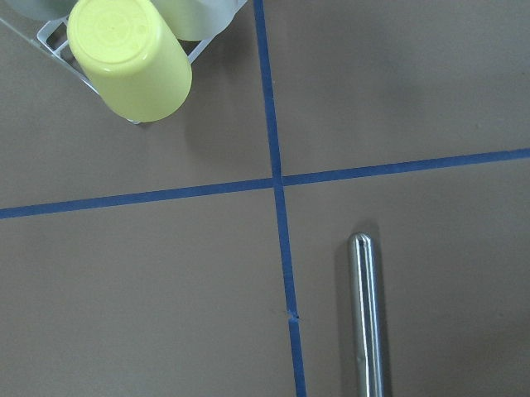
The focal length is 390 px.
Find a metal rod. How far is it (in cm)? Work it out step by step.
Position in the image: (361, 250)
Endpoints: (354, 316), (379, 314)
Span in pixels = √((379 − 354)² + (316 − 314)²) = 25 px
Physical span ≈ 2.4 cm
Depth = focal length × physical span ÷ span in pixels = 390 × 2.4 ÷ 25 = 37.4 cm
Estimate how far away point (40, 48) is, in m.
0.39
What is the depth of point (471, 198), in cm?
38.4
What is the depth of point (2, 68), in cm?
38.9
